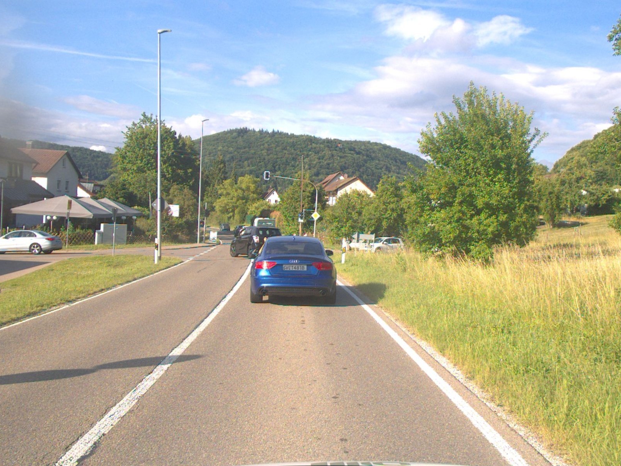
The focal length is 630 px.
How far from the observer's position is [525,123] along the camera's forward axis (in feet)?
74.4

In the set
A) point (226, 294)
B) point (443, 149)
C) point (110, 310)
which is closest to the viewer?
point (110, 310)

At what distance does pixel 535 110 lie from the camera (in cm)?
2229

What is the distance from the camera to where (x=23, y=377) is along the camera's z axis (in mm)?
6440

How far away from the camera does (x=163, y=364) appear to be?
704cm

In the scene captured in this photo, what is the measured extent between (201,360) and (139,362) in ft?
2.26

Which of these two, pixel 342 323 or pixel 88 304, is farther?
pixel 88 304

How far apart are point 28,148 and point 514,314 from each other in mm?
76833

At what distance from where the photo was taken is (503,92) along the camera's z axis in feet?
79.1

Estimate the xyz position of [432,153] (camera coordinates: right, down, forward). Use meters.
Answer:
(4.55, -2.83, 23.29)

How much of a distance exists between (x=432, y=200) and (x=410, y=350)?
16.6 m

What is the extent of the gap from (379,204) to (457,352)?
4707cm

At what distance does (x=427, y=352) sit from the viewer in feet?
26.5

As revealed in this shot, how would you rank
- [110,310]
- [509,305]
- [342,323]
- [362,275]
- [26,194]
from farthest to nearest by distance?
[26,194], [362,275], [110,310], [509,305], [342,323]

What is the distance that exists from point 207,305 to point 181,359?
5313mm

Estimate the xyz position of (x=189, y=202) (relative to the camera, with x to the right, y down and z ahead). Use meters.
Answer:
(-13.76, -3.31, 72.08)

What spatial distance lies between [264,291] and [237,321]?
6.43 ft

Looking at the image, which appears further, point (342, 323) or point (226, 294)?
point (226, 294)

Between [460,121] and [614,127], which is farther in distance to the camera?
[460,121]

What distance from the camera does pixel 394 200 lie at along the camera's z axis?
182 ft

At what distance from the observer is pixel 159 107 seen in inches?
1144

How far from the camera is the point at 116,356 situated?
7.57 m

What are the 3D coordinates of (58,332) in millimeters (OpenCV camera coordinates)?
(-3737, 1398, 9401)
